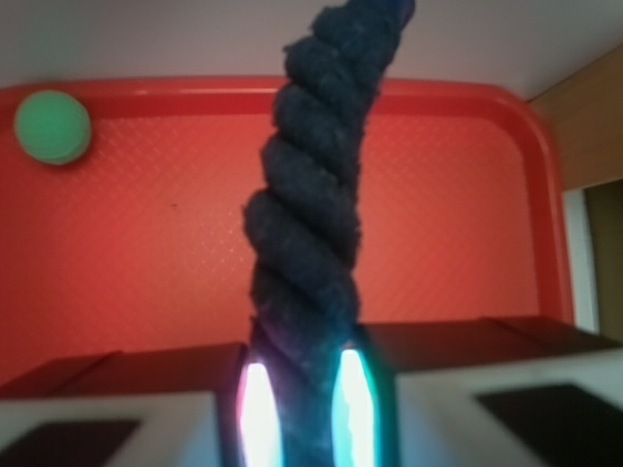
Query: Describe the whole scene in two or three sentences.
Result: A red tray with a textured base and rounded corners lies below the camera, with a small green ball in its upper left corner. A dark, twisted length of soft-looking material is held upright between the gripper's jaws and covers part of the tray. Bright pink and turquoise light shows on the jaws at the bottom, and there is a wooden surface at the right edge.
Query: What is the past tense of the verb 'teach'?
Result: Taught
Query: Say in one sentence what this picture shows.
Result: A gripper holds a dark, twisted, fabric-like item above a red tray with a green ball in one corner.
Query: Tell me how far into the scene the point at [105, 78] sits, measured from the camera. A rough figure will do. Don't use digits.
Result: Two hundred eleven millimetres
Query: camera to the tray at [168, 239] distance pls
A rough figure will do. Don't use digits.
Result: Two hundred twenty millimetres
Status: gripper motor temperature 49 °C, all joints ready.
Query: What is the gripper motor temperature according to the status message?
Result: 49 °C
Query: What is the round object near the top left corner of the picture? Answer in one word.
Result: Ball
Query: Work out how far the point at [402, 296] is from the tray at [168, 239]. A rough figure will do. Don't use digits.
Result: One hundred fifty-four millimetres
